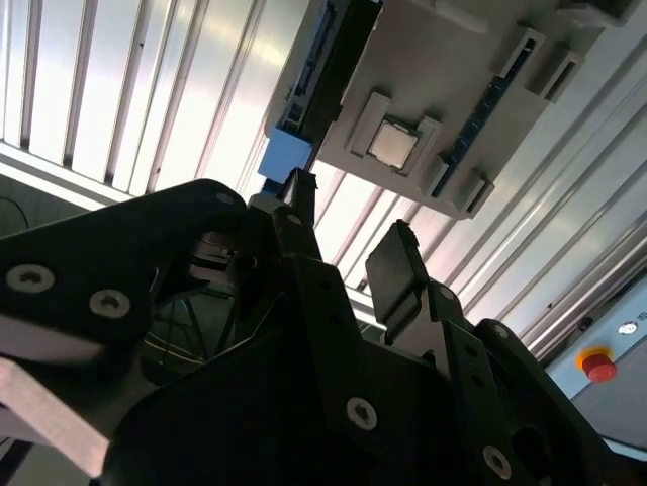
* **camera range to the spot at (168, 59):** 33.0 cm
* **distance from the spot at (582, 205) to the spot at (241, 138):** 32.7 cm
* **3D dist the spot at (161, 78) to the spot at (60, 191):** 16.4 cm
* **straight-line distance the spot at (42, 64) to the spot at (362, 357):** 39.6 cm
